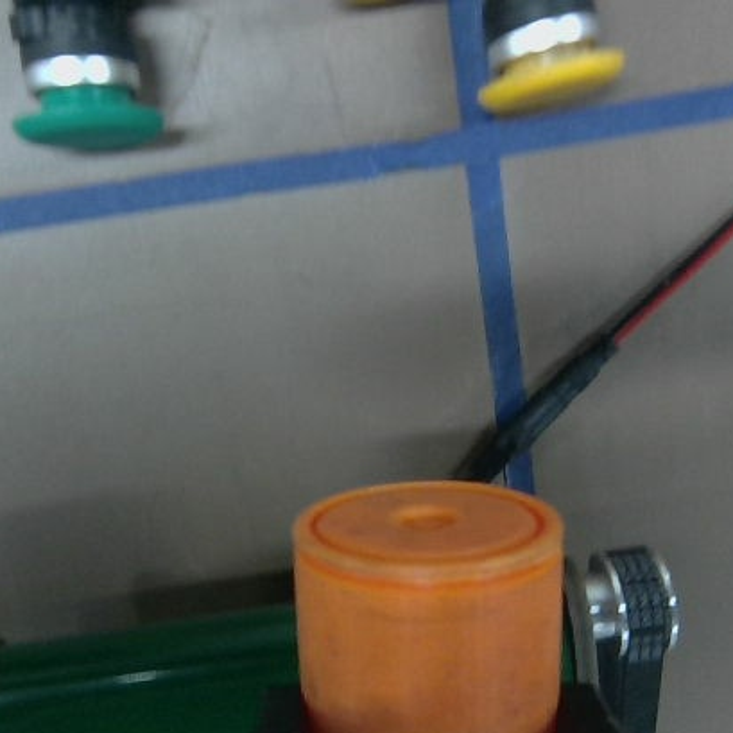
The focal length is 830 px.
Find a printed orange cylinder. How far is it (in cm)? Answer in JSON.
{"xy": [431, 586], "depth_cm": 12.5}
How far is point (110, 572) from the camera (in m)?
0.277
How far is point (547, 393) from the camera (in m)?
0.262
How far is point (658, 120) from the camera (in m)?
0.246
